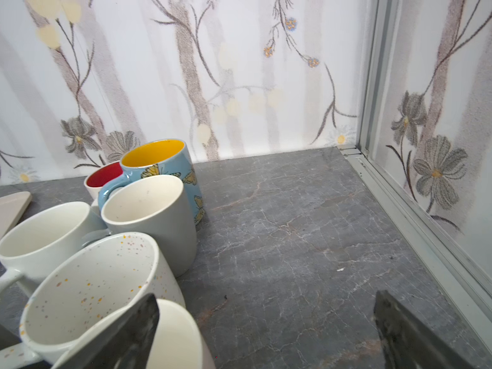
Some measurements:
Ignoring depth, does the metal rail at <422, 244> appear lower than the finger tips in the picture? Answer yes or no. no
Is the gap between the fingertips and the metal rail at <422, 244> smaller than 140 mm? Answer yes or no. no
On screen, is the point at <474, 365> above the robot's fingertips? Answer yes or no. no
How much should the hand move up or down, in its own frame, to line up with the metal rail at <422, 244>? 103 mm down
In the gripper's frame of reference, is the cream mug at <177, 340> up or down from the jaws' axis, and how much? 41 mm down
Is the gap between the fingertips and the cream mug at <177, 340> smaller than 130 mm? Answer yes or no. yes
